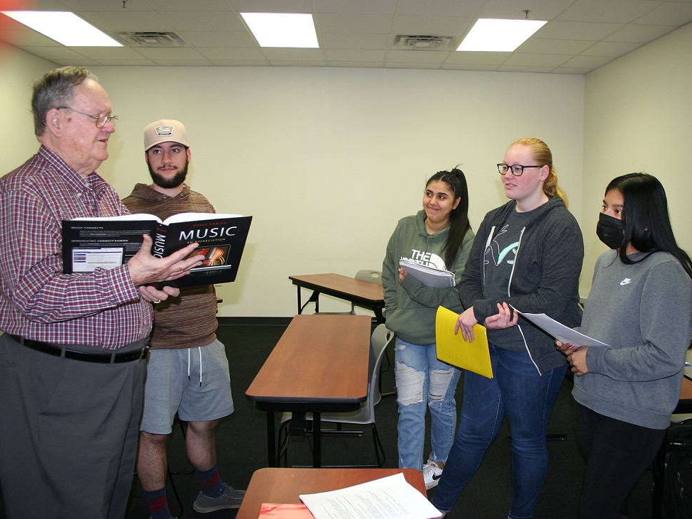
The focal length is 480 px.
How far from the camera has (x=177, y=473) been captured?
2760 mm

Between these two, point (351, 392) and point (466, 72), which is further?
point (466, 72)

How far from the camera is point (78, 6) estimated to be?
415cm

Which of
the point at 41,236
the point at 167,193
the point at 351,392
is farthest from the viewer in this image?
the point at 167,193

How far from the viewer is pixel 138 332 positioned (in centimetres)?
154

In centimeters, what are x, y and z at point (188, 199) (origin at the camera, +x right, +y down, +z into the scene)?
(-74, -28, 227)

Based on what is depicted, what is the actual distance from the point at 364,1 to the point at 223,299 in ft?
12.8

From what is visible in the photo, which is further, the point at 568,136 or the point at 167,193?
the point at 568,136

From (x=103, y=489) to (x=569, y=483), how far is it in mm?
2435

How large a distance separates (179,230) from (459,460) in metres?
1.50

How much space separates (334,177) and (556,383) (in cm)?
468

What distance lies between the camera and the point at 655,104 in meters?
4.80

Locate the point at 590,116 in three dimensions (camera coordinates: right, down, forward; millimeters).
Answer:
(3053, -1794, 6032)

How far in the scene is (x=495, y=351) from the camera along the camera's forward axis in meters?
1.98

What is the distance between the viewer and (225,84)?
603cm

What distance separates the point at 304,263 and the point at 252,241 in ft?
2.42

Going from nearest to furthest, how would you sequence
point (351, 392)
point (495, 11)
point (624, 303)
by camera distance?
point (624, 303) < point (351, 392) < point (495, 11)

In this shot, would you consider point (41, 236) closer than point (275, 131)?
Yes

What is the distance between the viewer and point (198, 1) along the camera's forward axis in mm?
4010

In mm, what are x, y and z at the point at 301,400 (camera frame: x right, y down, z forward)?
(-168, 530, 1808)

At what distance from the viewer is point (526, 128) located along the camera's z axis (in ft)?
20.2

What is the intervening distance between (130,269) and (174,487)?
5.54ft

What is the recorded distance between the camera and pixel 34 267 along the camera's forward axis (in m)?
1.28
